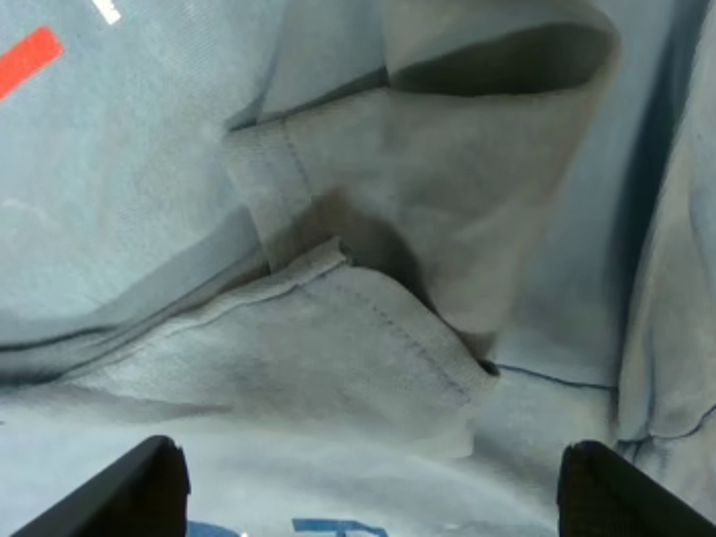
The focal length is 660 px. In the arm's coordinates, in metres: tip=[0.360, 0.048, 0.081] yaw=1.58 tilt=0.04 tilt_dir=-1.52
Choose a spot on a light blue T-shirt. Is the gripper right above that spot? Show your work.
Light blue T-shirt: at (306, 171)
Where the gripper would land: (384, 244)
Offset right in the image ≈ -0.020 m
Offset up in the image ≈ 0.018 m
Image right, in the arm's axes = (cos(yaw), sin(yaw)) = (cos(1.58), sin(1.58)) = (-0.009, 1.000)
Image up, in the arm's axes = (-sin(yaw), cos(yaw)) = (-1.000, -0.009)
Move = offset right × image right + offset up × image up = -0.020 × (-0.009, 1.000) + 0.018 × (-1.000, -0.009) = (-0.018, -0.020) m
Target = tip + move = (0.360, 0.048) + (-0.018, -0.020) = (0.342, 0.028) m
Distance to move = √((-0.018)² + (-0.020)²) = 0.027 m
Lined up (within 0.02 m)? 0.027 ≥ 0.02, so no
